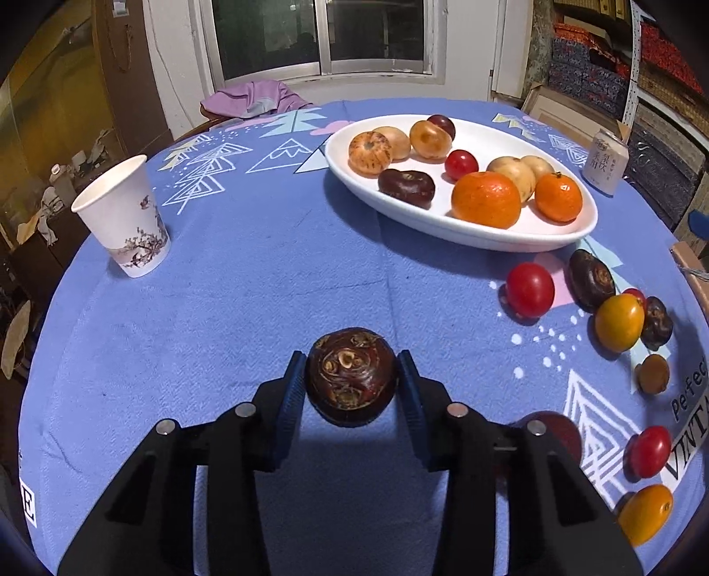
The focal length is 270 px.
The breadth of the dark brown fruit at x=350, y=384 is about 1.4 inches.
From where the picture was taken, the blue patterned cloth at x=277, y=258 is about 7.0 inches away.
